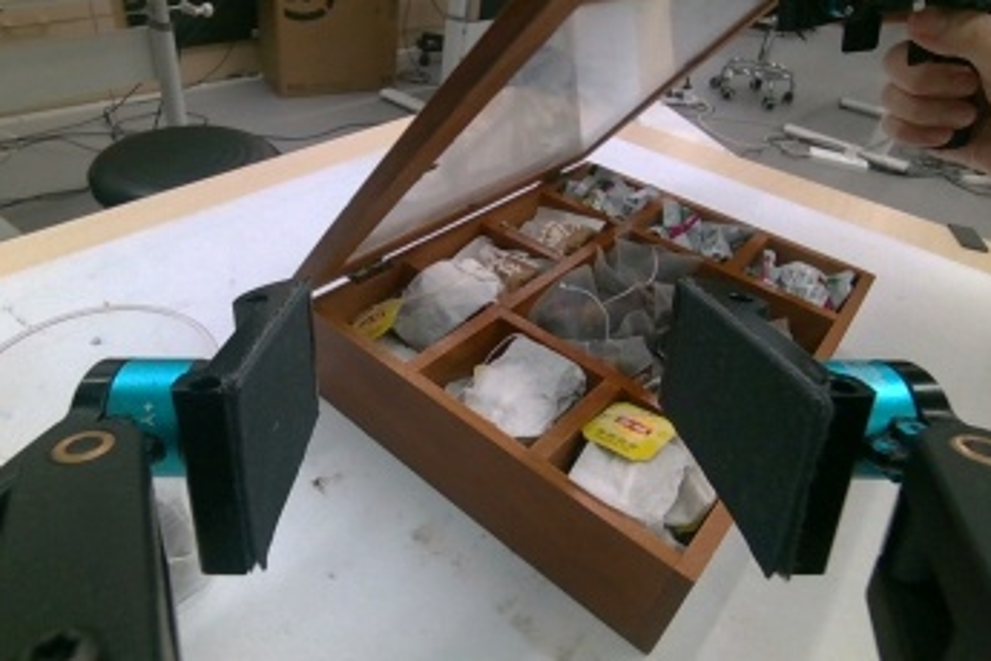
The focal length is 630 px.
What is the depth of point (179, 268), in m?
0.39
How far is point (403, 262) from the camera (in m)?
0.32
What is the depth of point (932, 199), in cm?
242.6
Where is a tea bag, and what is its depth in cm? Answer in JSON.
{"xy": [524, 389], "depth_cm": 25.5}
